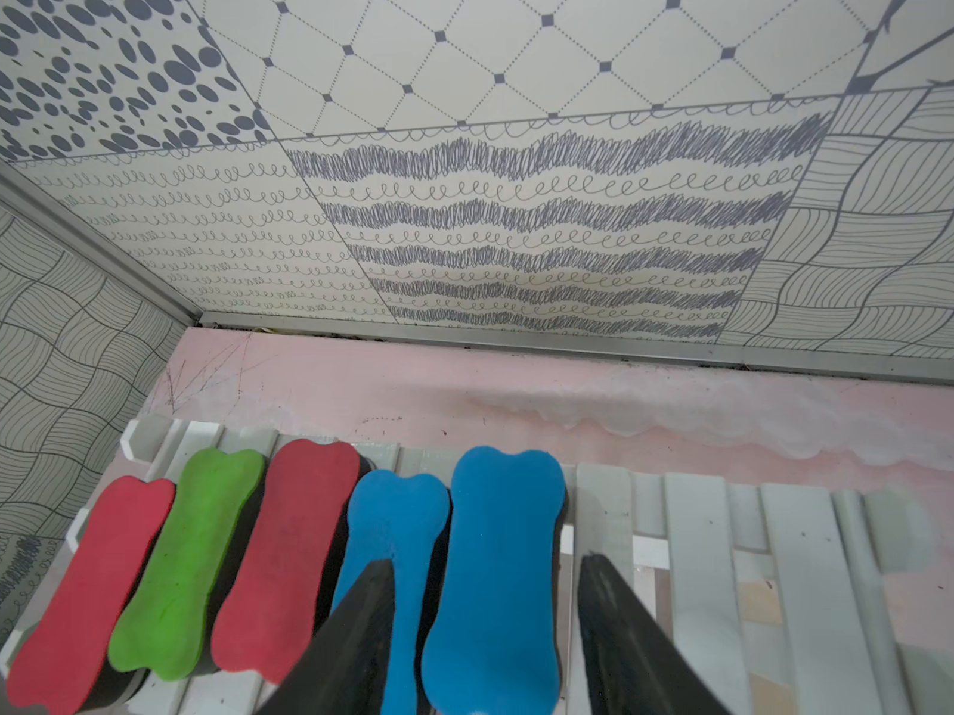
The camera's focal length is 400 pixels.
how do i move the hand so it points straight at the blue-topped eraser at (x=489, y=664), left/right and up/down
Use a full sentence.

Depth aside, aligning with the blue-topped eraser at (x=489, y=664) needs a move of 0.2 centimeters to the right and 3.6 centimeters down.

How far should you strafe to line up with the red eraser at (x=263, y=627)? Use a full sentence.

Centering the tool tip on the red eraser at (x=263, y=627) calls for a sideways translation of 7.1 centimeters to the left.

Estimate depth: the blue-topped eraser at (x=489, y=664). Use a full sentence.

The blue-topped eraser at (x=489, y=664) appears at a camera distance of 11.2 centimeters.

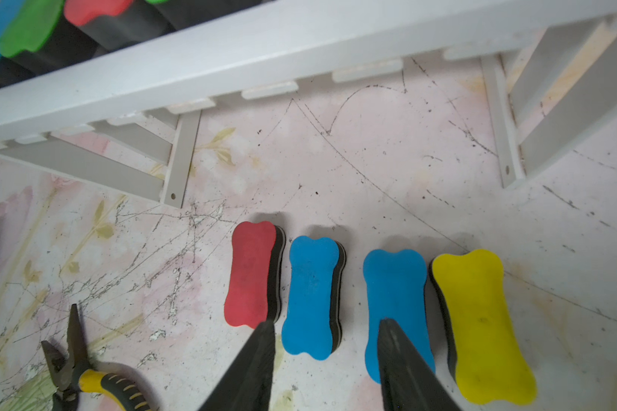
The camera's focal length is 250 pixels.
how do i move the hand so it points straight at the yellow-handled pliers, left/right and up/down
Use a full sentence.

Depth aside, aligning with the yellow-handled pliers needs a move of 21.4 centimeters to the left and 14.4 centimeters down.

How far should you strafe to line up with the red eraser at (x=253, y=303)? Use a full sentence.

Centering the tool tip on the red eraser at (x=253, y=303) calls for a sideways translation of 5.2 centimeters to the left.

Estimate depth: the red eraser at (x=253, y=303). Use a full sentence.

The red eraser at (x=253, y=303) appears at a camera distance of 18.2 centimeters.

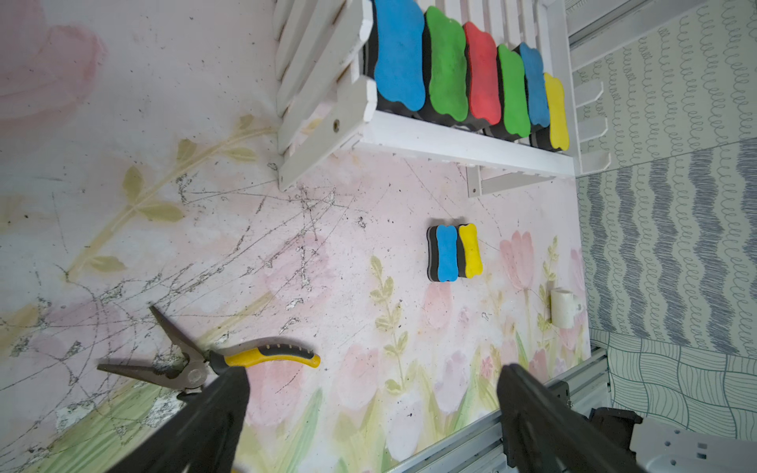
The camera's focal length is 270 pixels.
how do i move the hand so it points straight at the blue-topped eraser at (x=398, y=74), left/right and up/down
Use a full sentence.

Depth aside, aligning with the blue-topped eraser at (x=398, y=74) needs a move of 1.5 centimeters to the right and 9.4 centimeters up.

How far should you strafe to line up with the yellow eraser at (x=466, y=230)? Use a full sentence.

Centering the tool tip on the yellow eraser at (x=466, y=230) calls for a sideways translation of 13.2 centimeters to the right.

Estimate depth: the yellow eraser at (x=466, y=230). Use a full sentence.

The yellow eraser at (x=466, y=230) appears at a camera distance of 37.6 centimeters.

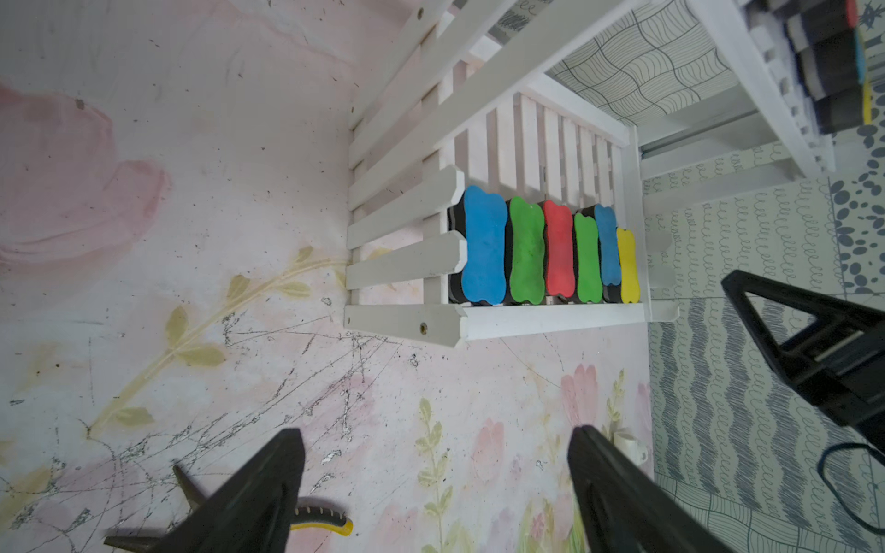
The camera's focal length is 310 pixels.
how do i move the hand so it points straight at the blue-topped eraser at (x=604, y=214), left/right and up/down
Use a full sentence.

Depth aside, aligning with the blue-topped eraser at (x=604, y=214) needs a move of 15.6 centimeters to the right and 0.1 centimeters up.

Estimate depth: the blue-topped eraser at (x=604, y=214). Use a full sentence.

The blue-topped eraser at (x=604, y=214) appears at a camera distance of 28.9 centimeters.

